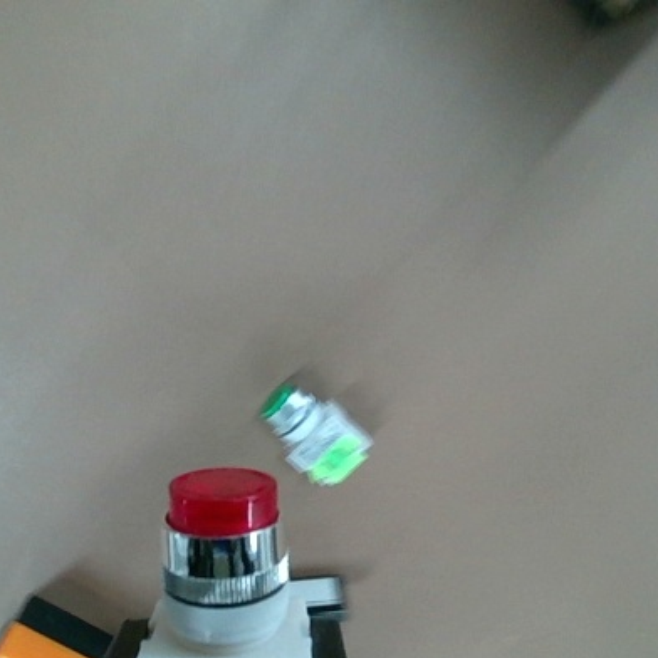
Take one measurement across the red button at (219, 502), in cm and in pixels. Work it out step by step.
True size: about 2.3 cm
Endpoints: (170, 502), (276, 502)
Size in pixels = 276 - 170 = 106 px
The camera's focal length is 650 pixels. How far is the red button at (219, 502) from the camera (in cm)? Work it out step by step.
Depth = focal length * true size / size in pixels = 650 * 2.3 / 106 = 14.1 cm
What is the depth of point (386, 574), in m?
0.455
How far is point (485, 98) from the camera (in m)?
0.351
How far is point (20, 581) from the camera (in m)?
0.448
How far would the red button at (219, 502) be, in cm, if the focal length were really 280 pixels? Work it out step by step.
Depth = focal length * true size / size in pixels = 280 * 2.3 / 106 = 6.1 cm
